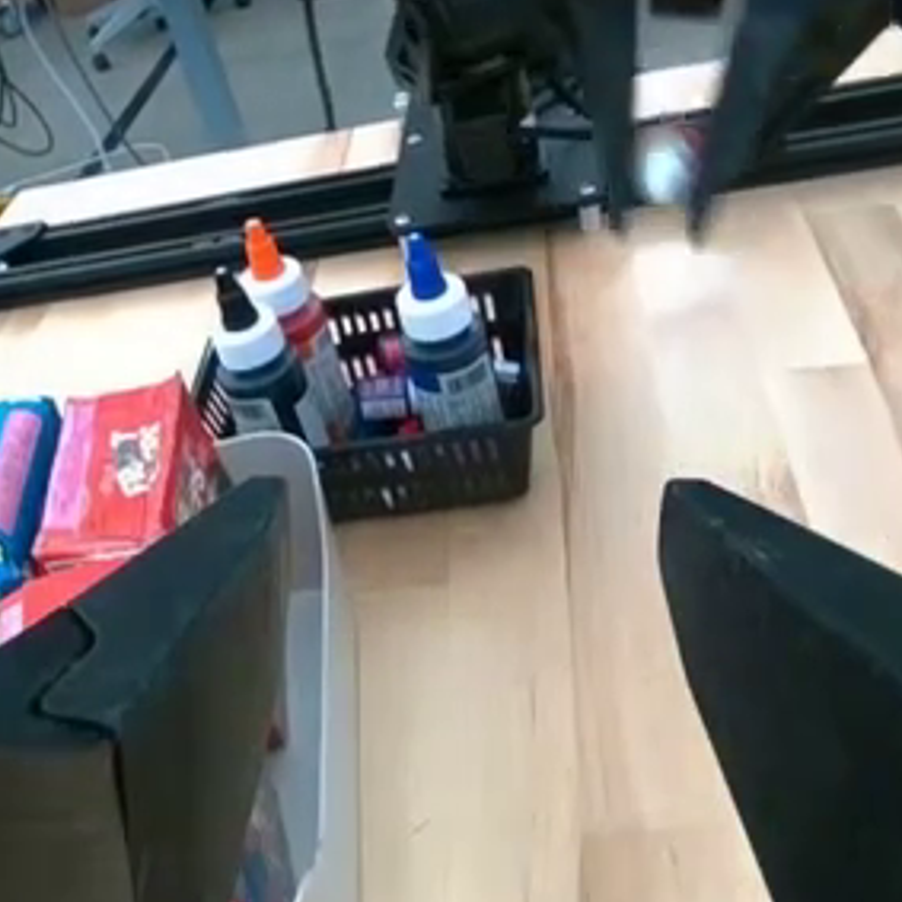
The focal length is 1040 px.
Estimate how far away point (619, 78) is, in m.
0.27
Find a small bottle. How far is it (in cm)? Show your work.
Position in the image: (438, 317)
Edges: (426, 241), (461, 426)
Size in the image = sqrt((461 - 426)^2 + (426 - 241)^2) = 188 px
Real size: about 7.6 cm
Depth = focal length * real size / size in the image = 1040 * 7.6 / 188 = 42.0 cm
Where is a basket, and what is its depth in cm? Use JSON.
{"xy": [447, 470], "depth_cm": 42.1}
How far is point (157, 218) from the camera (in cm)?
69.9
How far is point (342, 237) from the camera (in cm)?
63.4
